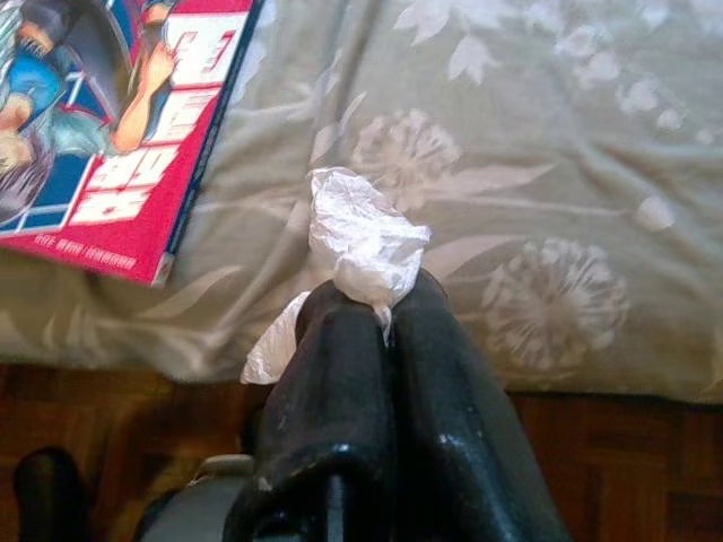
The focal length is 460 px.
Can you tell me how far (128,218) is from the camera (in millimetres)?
221

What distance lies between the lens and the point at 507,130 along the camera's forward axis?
0.839ft

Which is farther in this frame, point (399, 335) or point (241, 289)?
point (241, 289)

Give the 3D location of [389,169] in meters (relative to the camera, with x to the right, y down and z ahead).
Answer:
(0.017, -0.055, 0.249)

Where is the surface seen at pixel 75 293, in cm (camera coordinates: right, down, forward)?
(-15.1, 1.2, 24.3)

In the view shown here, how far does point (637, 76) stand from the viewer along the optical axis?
0.870 ft

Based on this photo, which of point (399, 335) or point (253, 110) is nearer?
point (399, 335)

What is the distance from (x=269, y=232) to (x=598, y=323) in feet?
0.652

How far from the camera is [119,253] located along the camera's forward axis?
221mm

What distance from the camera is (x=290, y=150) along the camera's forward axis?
0.797 feet

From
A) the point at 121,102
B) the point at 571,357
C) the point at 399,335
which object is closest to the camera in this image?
the point at 399,335

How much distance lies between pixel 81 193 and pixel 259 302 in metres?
0.102

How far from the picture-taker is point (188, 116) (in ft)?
0.747

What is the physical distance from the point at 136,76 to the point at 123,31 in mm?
26

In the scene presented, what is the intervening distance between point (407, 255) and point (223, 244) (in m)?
0.178

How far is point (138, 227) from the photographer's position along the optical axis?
222mm

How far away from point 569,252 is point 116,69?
0.260 meters

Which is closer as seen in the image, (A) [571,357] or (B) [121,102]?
(B) [121,102]

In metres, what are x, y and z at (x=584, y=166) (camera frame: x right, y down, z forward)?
(0.129, -0.059, 0.257)

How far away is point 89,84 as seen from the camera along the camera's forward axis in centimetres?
22.6

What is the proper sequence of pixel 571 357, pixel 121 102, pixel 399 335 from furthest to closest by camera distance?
1. pixel 571 357
2. pixel 121 102
3. pixel 399 335

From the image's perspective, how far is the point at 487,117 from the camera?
0.838ft

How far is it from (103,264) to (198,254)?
0.145 ft
